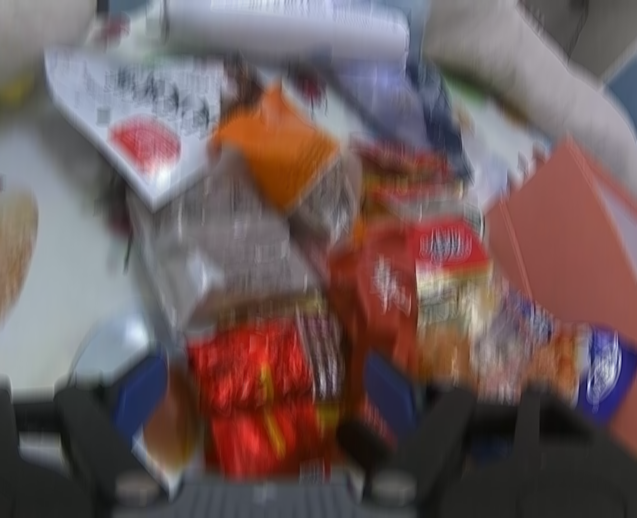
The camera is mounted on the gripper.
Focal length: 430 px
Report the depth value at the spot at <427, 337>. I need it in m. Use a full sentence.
The camera sees the spot at <427, 337> at a depth of 0.240 m.
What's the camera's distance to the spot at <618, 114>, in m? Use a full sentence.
The camera is separated from the spot at <618, 114> by 0.739 m.
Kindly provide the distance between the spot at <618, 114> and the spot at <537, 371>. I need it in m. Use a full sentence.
From the spot at <618, 114> to the spot at <537, 371> it is 0.822 m.
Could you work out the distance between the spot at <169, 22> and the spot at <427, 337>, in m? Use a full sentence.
The estimated distance from the spot at <427, 337> to the spot at <169, 22> is 0.285 m.
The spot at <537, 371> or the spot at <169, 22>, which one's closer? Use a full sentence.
From the camera's viewpoint, the closer of the spot at <169, 22> and the spot at <537, 371> is the spot at <537, 371>.
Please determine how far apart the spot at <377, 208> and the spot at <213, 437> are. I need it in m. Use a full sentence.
From the spot at <377, 208> to the spot at <213, 437> it is 0.183 m.
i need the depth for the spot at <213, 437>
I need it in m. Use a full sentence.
Seen from the camera, the spot at <213, 437> lies at a depth of 0.162 m.
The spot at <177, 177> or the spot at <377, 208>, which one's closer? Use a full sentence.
Out of the spot at <377, 208> and the spot at <177, 177>, closest to the camera is the spot at <177, 177>.
